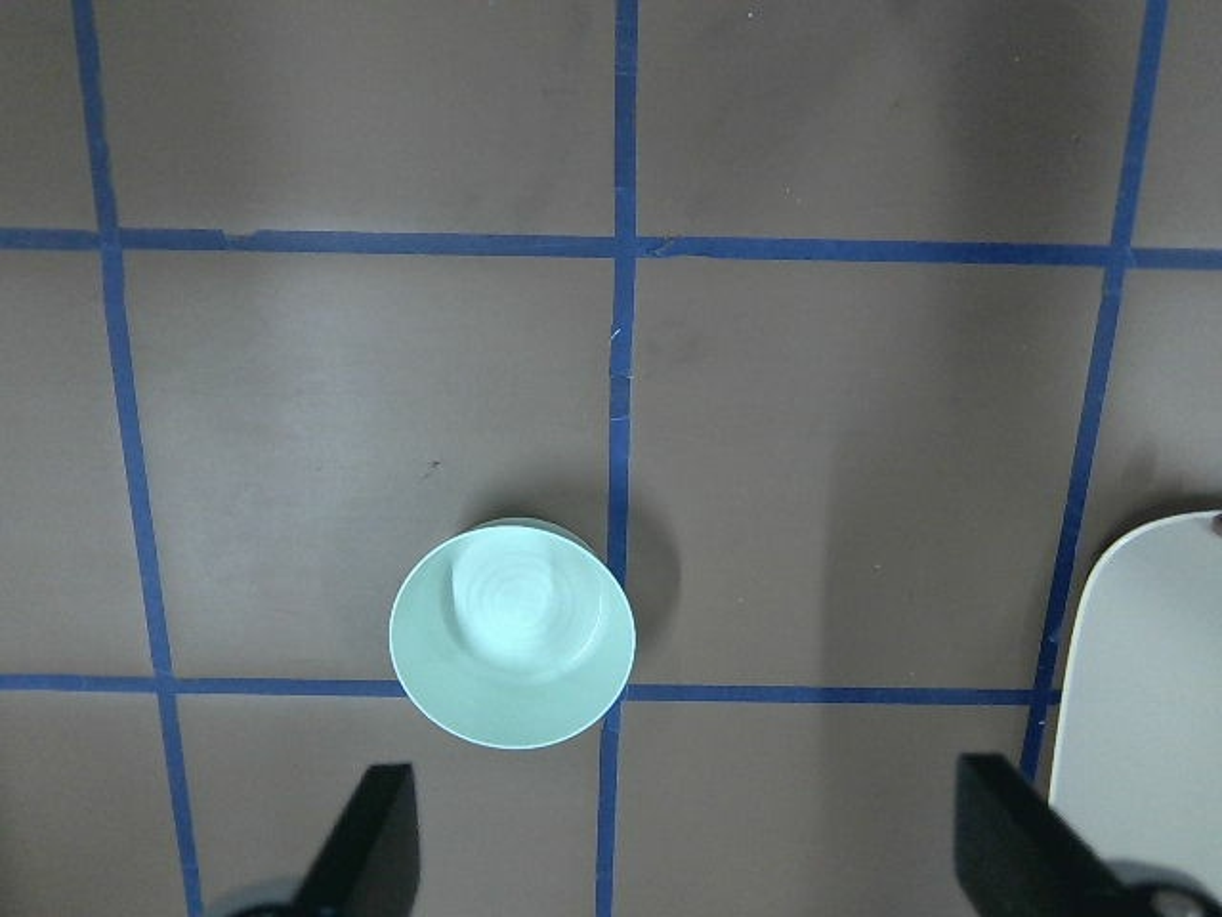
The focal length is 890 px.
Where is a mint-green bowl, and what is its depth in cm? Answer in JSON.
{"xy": [512, 637], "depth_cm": 47.2}
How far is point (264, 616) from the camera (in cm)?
46.9
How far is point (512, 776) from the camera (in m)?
0.497
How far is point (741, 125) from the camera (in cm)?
40.3
